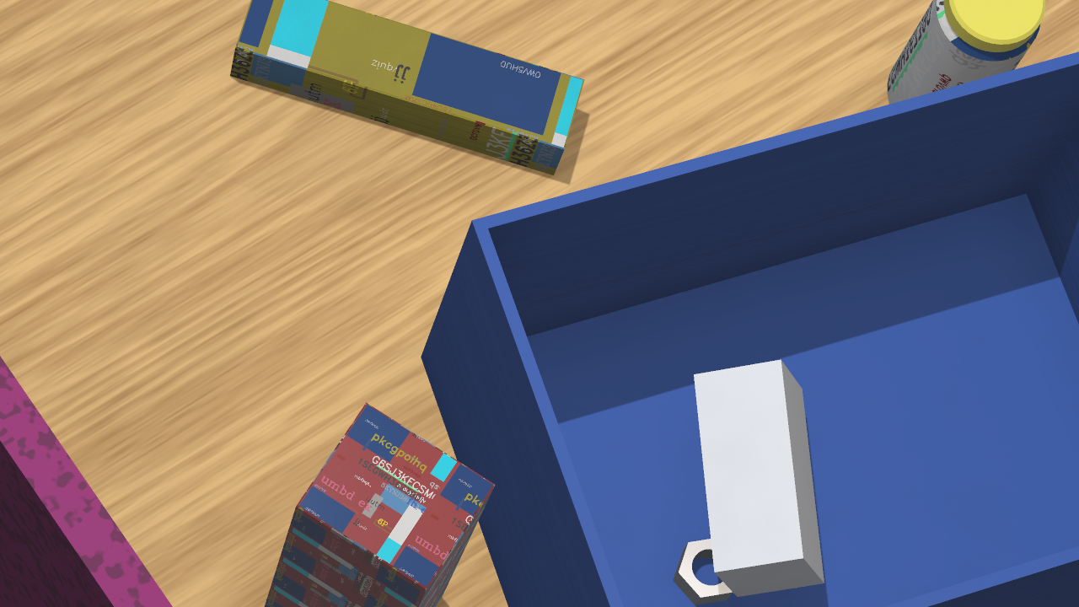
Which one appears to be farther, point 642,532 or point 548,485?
point 642,532

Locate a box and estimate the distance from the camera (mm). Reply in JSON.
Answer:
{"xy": [409, 79], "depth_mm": 2207}

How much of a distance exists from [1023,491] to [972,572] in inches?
2.30

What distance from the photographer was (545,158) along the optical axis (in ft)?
7.305

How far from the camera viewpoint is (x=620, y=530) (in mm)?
2178

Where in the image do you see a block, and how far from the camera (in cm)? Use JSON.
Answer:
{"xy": [758, 479], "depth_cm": 211.9}

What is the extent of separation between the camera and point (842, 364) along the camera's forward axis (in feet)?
7.319

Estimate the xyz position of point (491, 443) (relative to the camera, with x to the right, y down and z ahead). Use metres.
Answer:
(-0.026, 0.075, 2.089)

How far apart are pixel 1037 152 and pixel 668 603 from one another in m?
0.330

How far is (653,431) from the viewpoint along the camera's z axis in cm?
220.1

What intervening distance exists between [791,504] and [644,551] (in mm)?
107

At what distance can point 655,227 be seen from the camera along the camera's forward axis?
2091mm

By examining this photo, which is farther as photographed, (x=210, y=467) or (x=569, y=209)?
(x=210, y=467)

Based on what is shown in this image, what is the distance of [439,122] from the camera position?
221.9cm

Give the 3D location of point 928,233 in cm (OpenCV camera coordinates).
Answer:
(22.6, -4.1, 226.6)

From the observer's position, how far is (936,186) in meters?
2.204

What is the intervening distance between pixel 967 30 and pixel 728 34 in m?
0.186

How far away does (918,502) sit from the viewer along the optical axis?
2210mm
